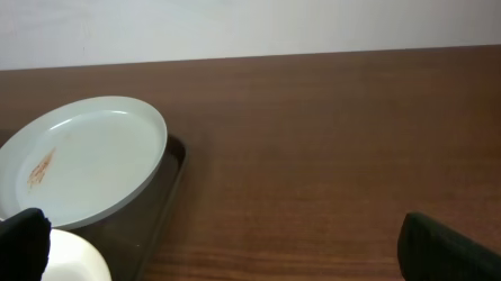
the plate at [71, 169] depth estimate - 397 millimeters
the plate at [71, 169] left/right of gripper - Left
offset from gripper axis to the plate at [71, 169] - 166 millimeters left and 167 millimeters down
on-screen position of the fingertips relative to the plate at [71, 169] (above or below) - Below
